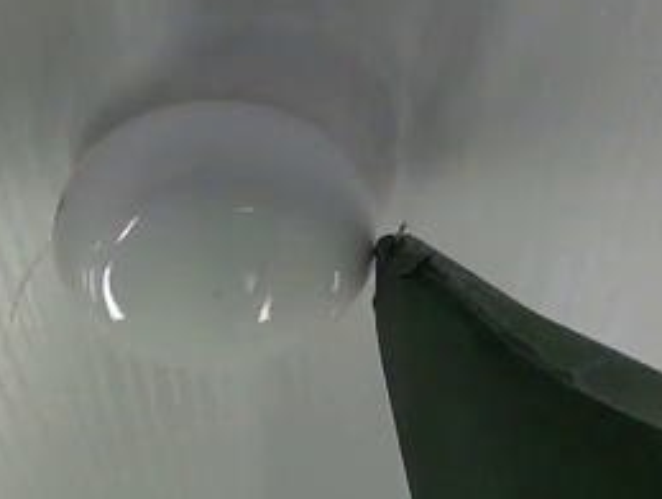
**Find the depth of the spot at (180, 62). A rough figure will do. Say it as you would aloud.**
fourteen centimetres

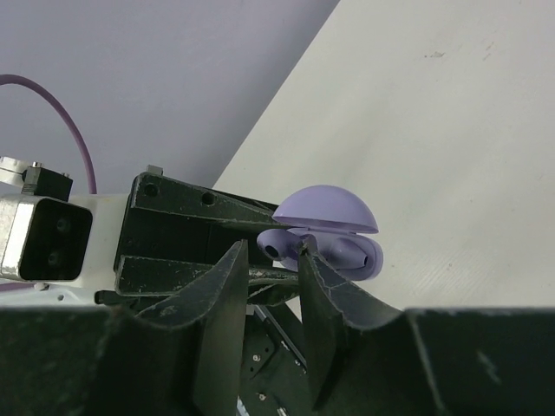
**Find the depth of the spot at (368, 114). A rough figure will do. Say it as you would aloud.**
fifty-three centimetres

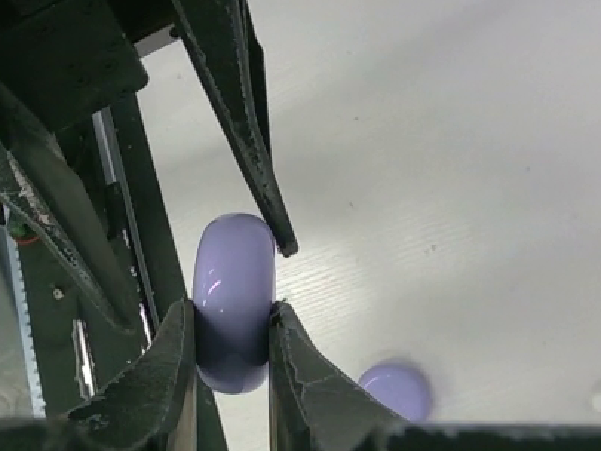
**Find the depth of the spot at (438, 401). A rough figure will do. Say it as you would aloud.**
thirty-nine centimetres

